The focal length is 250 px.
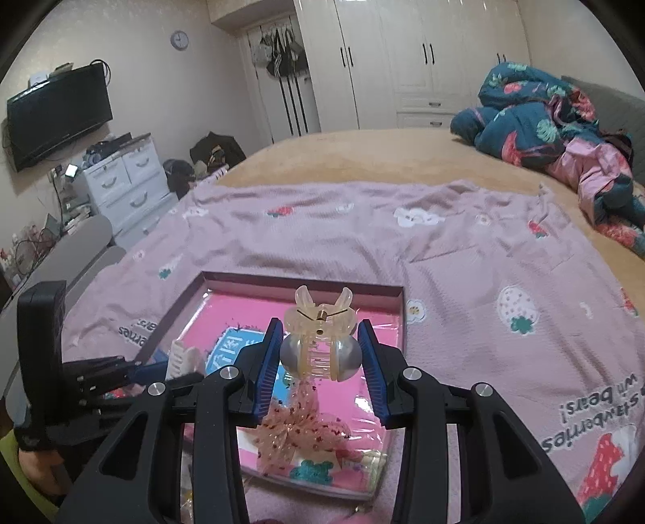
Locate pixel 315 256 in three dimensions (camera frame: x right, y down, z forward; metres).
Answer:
(-0.007, -0.014, 0.389)

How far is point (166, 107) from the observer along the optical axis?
1496 mm

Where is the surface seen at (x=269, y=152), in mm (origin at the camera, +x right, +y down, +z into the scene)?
(-276, -614, 1230)

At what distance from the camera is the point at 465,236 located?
372 millimetres

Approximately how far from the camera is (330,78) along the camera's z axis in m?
1.950

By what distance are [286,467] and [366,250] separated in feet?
1.011

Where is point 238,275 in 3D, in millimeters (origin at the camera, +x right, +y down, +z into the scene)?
(-119, 15, 348)

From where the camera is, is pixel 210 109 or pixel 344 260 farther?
pixel 210 109

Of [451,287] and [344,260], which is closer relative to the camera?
[451,287]

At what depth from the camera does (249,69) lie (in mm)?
2406

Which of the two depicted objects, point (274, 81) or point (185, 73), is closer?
point (185, 73)

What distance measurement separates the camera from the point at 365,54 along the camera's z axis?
169.9 cm

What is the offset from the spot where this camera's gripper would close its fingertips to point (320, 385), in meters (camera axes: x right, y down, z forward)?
(-0.001, 0.087, 0.105)

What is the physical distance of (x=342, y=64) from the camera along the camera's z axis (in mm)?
1826

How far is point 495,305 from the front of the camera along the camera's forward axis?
24.8 centimetres

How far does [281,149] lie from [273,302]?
1.128 m

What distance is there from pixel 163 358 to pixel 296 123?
3327mm

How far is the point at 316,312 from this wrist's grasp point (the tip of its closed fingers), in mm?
18

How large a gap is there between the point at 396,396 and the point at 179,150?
2.378 m

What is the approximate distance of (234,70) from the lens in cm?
224.1

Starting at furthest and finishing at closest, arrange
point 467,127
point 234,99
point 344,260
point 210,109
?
point 234,99 > point 210,109 > point 467,127 > point 344,260

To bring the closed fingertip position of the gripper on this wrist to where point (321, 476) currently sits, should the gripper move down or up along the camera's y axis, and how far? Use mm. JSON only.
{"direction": "down", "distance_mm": 149}

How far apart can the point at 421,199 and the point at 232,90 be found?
116.58 inches

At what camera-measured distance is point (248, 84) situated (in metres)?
2.549

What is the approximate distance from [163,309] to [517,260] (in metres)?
0.568

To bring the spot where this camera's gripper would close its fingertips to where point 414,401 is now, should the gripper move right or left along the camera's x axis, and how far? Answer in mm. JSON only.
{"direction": "right", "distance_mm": 28}

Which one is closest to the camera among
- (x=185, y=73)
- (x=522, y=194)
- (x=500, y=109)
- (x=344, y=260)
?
(x=344, y=260)
